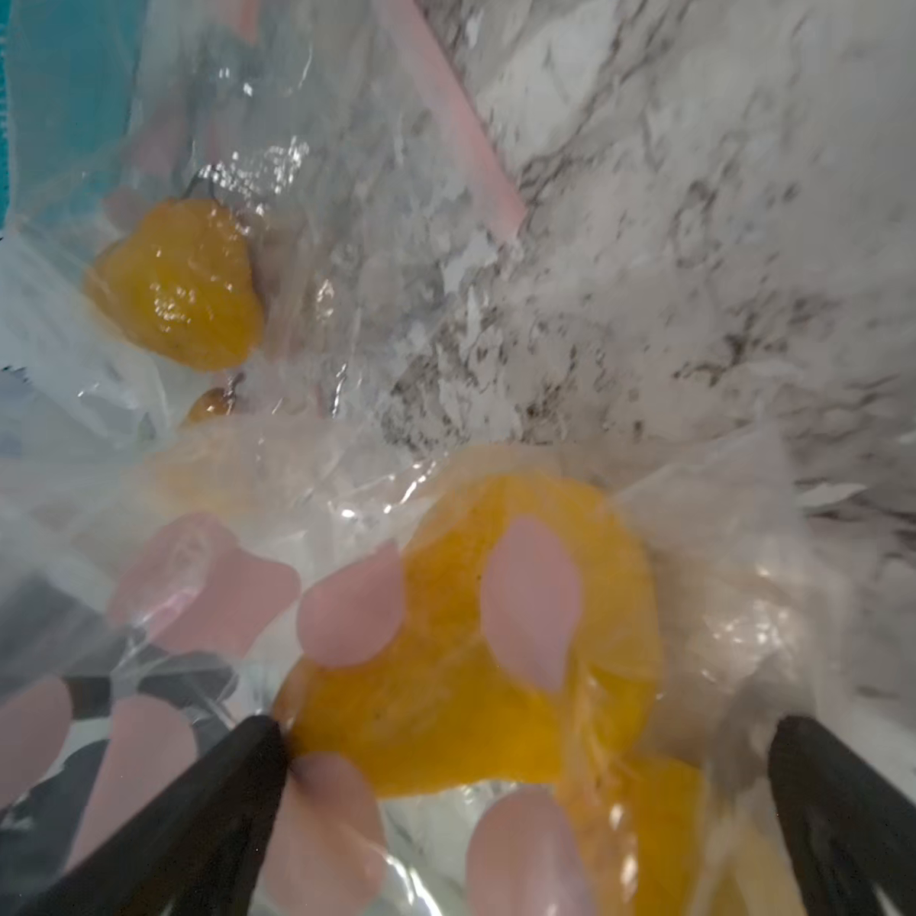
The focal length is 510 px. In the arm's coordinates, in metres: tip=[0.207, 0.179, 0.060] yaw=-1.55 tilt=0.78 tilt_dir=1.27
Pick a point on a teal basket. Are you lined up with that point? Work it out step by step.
Teal basket: at (69, 62)
Going straight down, the gripper lands at: (516, 747)
Gap right in the image ≈ -0.395 m
Gap up in the image ≈ 0.215 m
Image right, in the arm's axes = (cos(yaw), sin(yaw)) = (cos(-1.55), sin(-1.55)) = (0.021, -1.000)
Image up, in the arm's axes = (-sin(yaw), cos(yaw)) = (1.000, 0.021)
Move = gap right * image right + gap up * image up = -0.395 * (0.021, -1.000) + 0.215 * (1.000, 0.021) = (0.207, 0.400) m
Target = tip + move = (0.207, 0.179) + (0.207, 0.400) = (0.414, 0.579) m
Length of the move = sqrt(0.207^2 + 0.400^2) = 0.450 m
Lined up (within 0.02 m)? 0.450 >= 0.02, so no
